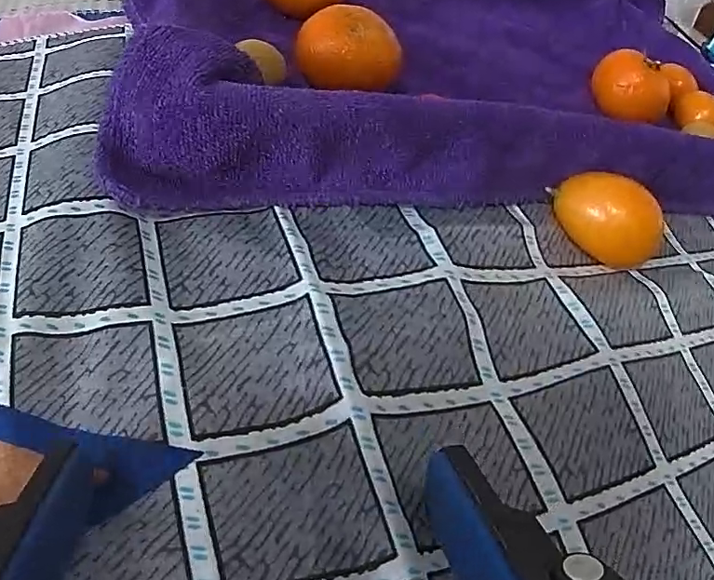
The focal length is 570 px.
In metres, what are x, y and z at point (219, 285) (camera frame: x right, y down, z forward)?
(-0.036, -0.001, 0.149)

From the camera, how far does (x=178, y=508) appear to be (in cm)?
10.6

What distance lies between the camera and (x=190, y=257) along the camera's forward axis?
0.153m

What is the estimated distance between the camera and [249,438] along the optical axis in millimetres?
121

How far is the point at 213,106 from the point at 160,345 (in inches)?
2.56

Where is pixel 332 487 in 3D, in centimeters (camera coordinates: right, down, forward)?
(-0.4, 4.2, 11.7)

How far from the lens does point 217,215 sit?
16.5 cm

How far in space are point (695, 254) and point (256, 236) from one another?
0.618 feet

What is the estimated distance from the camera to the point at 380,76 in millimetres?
208

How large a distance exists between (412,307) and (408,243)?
26 mm

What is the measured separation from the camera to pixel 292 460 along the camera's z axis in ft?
0.394

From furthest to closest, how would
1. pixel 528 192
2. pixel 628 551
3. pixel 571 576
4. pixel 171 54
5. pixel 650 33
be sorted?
pixel 650 33
pixel 528 192
pixel 171 54
pixel 628 551
pixel 571 576

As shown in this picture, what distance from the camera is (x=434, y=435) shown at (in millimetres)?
132

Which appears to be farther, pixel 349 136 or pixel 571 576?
pixel 349 136

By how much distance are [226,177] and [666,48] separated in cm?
33.0

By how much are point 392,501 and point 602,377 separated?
0.079 m

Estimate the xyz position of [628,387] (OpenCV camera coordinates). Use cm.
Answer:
(8.3, 2.8, 15.8)

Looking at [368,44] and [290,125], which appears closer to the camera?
[290,125]

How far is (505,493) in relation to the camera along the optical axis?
0.125 meters

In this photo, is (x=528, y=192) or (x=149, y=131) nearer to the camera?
(x=149, y=131)

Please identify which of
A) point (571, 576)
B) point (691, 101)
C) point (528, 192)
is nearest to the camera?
point (571, 576)

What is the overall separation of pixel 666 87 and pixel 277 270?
0.231 m

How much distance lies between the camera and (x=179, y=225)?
0.160m
